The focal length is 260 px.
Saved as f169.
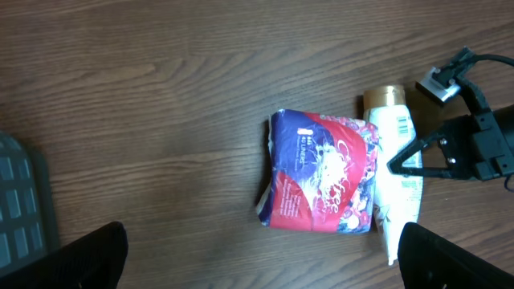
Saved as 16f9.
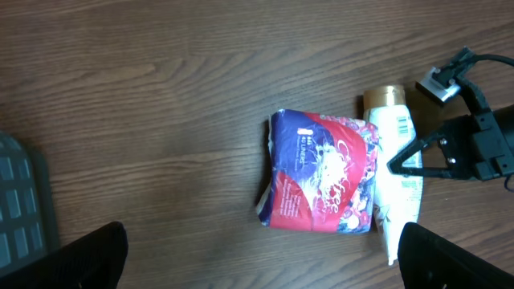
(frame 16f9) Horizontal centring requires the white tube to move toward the left.
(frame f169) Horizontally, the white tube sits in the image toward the right.
